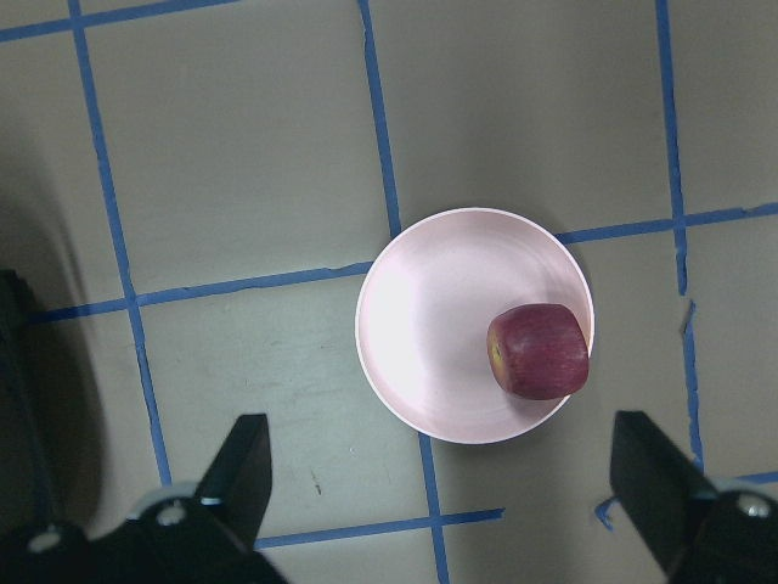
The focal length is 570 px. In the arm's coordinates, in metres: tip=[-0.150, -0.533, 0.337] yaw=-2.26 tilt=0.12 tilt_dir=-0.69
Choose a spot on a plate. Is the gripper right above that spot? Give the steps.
Plate: pixel (426, 329)
Going straight down, the gripper lands at: (422, 299)
Offset right in the image ≈ 0.003 m
Offset up in the image ≈ -0.026 m
Image right, in the arm's axes = (cos(yaw), sin(yaw)) = (cos(-2.26), sin(-2.26)) = (-0.636, -0.772)
Image up, in the arm's axes = (-sin(yaw), cos(yaw)) = (0.772, -0.636)
Move = offset right * image right + offset up * image up = 0.003 * (-0.636, -0.772) + (-0.026) * (0.772, -0.636) = (-0.022, 0.014) m
Goal = tip + move = (-0.150, -0.533) + (-0.022, 0.014) = (-0.172, -0.519) m
Distance to move = sqrt((-0.022)^2 + 0.014^2) = 0.026 m
Lined up (within 0.02 m)? 0.026 >= 0.02, so no
